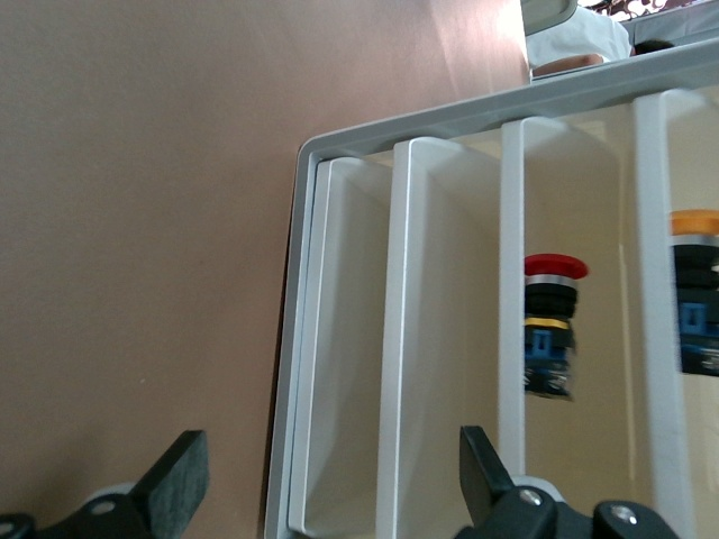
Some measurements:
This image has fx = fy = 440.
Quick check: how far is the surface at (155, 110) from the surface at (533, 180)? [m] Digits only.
0.241
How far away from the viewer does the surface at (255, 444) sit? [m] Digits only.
0.276
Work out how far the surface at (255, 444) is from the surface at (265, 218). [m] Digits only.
0.146
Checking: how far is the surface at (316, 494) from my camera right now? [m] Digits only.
0.285
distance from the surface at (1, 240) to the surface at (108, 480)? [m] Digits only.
0.113
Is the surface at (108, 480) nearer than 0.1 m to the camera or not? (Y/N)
N
